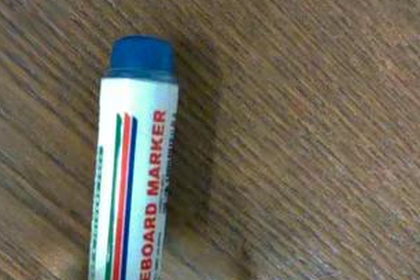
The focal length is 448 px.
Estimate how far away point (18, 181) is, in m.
0.100
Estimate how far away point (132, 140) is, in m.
0.086
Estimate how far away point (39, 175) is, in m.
0.101
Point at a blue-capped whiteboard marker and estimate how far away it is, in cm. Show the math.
Pixel: (135, 205)
Edges: (92, 214), (165, 219)
Apparent size = √((165 - 92)² + (219 - 214)²) = 73 px
Actual size ≈ 1.5 cm
Depth = focal length × actual size / apparent size = 448 × 1.5 / 73 = 9.2 cm
